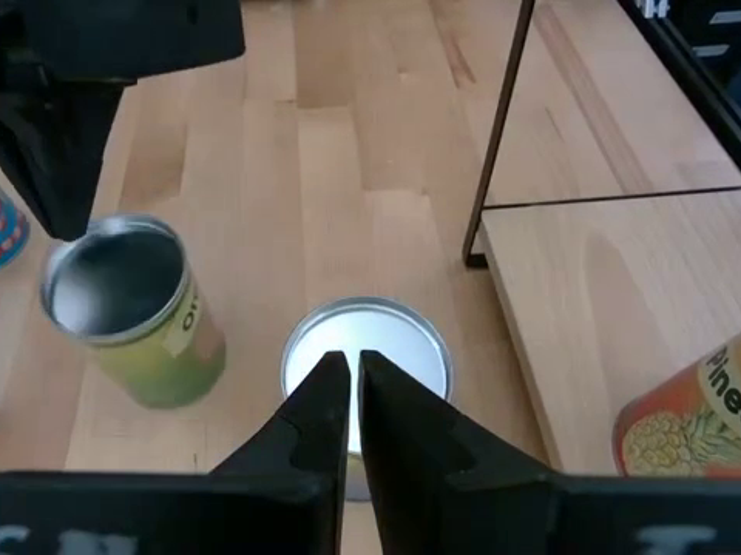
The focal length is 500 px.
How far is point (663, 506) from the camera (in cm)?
3.5
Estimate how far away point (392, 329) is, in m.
0.206
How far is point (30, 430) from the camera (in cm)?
28.7
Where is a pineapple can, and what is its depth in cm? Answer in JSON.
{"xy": [707, 426], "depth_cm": 16.7}
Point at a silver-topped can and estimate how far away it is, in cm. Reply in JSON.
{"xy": [121, 295], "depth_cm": 22.1}
